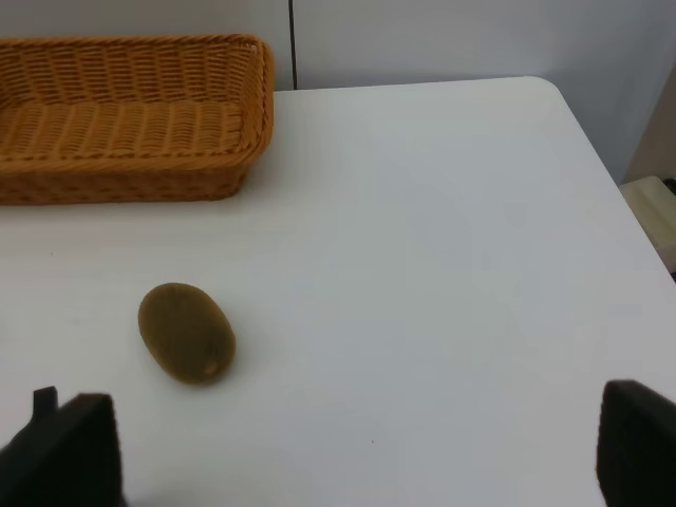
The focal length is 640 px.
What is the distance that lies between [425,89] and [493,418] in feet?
1.28

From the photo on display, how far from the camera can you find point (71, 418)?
0.342 feet

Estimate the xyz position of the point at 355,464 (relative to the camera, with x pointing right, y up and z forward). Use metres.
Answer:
(0.009, -0.126, 0.392)

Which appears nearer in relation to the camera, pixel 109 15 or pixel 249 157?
pixel 249 157

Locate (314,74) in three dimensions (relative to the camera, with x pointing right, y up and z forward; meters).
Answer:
(-0.028, 0.193, 0.685)

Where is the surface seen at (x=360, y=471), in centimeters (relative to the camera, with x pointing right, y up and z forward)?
(1.2, -13.0, 38.9)

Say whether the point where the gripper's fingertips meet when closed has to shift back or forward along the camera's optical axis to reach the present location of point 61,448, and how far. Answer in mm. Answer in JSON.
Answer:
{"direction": "back", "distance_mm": 22}

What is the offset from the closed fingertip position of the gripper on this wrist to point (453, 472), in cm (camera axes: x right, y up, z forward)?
(6.6, -10.0, 26.9)

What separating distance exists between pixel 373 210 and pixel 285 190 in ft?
0.26

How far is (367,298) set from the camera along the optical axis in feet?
1.58

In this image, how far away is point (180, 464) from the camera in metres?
0.39

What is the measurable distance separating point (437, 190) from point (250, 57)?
0.22 metres

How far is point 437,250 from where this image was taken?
0.52 meters

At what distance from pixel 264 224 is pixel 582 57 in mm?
404

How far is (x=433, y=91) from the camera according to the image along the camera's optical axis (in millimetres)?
681

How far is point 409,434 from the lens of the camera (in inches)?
15.97

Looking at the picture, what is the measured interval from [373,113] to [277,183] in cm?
14.3

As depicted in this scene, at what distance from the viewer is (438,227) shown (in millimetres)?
538

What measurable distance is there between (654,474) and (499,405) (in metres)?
0.33

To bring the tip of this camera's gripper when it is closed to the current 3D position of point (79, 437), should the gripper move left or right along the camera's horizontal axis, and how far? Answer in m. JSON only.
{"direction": "left", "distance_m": 0.044}

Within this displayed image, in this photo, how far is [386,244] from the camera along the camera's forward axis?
52.2 cm

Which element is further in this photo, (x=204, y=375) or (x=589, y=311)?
(x=589, y=311)

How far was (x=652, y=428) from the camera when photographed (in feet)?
0.33

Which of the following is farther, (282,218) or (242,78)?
(242,78)

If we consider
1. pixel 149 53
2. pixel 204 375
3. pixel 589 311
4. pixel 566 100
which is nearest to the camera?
pixel 204 375

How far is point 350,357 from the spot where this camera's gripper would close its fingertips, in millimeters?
327

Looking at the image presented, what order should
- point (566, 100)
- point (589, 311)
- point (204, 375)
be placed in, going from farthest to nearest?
1. point (566, 100)
2. point (589, 311)
3. point (204, 375)
